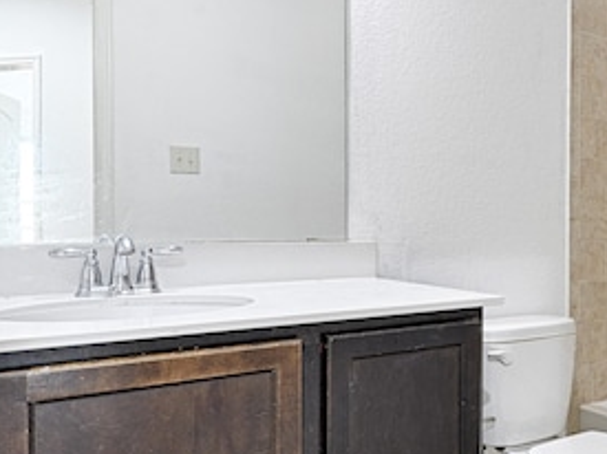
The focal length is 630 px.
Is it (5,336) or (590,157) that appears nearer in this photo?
(5,336)

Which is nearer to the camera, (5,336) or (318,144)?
(5,336)

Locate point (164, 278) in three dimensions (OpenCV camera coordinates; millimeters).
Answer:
(-300, 122, 1561)

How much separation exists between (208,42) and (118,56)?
0.21m

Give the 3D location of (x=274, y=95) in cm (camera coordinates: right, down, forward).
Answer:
(-6, -34, 169)

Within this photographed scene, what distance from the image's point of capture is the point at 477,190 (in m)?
1.90

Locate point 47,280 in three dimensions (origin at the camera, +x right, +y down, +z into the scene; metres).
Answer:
(-0.51, 0.12, 1.48)

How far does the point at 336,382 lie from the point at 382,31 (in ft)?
3.45

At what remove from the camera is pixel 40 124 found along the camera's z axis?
1513mm

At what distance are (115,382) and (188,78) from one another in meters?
0.84

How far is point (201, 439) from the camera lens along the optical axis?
1.06 meters

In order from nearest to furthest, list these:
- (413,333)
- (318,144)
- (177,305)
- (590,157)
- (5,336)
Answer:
(5,336) < (413,333) < (177,305) < (318,144) < (590,157)

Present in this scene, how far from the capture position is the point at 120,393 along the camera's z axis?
1.02 meters

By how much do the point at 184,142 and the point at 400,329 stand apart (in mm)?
729

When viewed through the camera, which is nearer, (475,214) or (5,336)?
(5,336)

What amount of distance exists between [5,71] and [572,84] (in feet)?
5.33

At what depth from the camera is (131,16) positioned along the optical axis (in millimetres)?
1583

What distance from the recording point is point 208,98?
164 centimetres

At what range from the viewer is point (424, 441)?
1221mm

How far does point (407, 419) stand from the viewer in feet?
3.95

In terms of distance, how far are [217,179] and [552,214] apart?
43.8 inches

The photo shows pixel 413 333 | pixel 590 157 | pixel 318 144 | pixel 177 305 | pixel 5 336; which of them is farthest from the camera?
pixel 590 157

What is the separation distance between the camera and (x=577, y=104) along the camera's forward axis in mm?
2049
